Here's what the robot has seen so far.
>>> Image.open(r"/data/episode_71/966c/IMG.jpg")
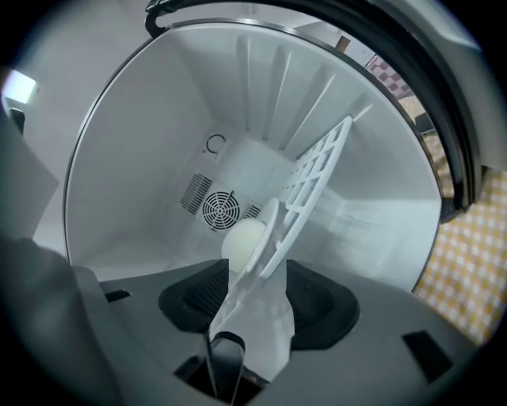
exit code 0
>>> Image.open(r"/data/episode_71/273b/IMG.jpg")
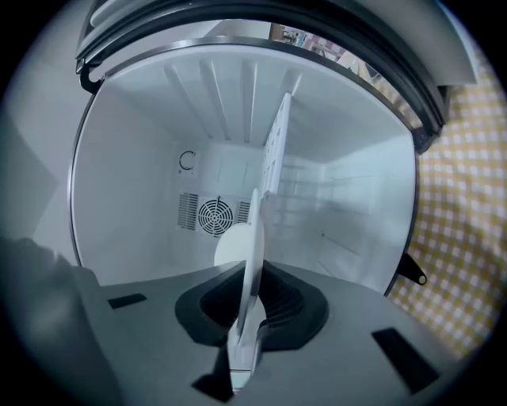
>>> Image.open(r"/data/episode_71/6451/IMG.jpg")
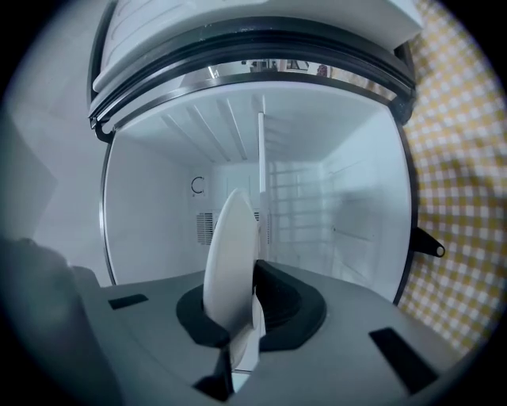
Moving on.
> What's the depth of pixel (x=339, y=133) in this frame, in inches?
6.2
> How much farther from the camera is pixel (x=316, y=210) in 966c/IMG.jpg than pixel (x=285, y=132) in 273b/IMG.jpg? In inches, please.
6.1
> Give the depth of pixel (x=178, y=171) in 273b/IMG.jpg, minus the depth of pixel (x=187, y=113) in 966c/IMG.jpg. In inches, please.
3.5
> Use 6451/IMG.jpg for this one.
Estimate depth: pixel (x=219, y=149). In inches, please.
8.8
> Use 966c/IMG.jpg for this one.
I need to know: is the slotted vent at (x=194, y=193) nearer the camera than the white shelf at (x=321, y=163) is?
no
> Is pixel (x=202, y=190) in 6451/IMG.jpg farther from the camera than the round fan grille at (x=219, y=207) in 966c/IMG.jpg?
yes
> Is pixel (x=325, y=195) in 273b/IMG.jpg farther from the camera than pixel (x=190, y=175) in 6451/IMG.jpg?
no
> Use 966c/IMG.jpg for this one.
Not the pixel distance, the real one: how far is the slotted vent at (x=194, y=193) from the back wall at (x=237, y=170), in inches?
4.3
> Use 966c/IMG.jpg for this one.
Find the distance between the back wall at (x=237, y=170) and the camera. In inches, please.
9.9
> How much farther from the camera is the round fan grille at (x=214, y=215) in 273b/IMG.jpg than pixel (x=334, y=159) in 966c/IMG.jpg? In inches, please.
7.1
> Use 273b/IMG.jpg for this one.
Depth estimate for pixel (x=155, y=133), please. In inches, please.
6.8
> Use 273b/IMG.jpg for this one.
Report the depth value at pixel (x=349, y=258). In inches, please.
6.5
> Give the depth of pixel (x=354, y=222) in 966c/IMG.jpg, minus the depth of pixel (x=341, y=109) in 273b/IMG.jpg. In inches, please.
4.3
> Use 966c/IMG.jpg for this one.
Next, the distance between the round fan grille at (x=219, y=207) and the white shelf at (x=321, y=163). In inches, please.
8.0
